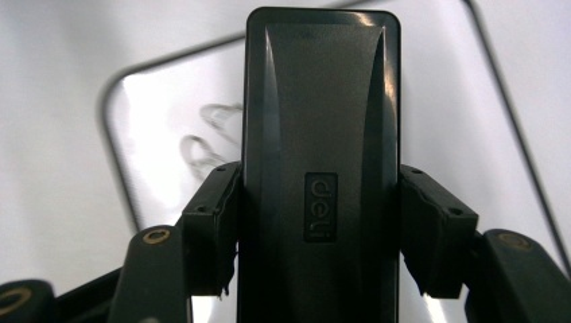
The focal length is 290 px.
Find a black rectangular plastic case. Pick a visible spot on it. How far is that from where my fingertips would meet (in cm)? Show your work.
Where the fingertips would meet: pixel (308, 178), depth ≈ 11.2 cm
Black rectangular plastic case: pixel (318, 222), depth ≈ 7.7 cm
Forward = object depth − fingertip depth = 7.7 − 11.2 = -3.5 cm
Right of the fingertips ≈ 0.0 cm
Down from the fingertips ≈ 1.0 cm
Straight-line distance = √(forward² + right² + down²) = √((-3.5)² + 0.0² + 1.0²) = 3.6 cm
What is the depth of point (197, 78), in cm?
11.9
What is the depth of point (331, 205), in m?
0.078
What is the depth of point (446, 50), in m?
0.124
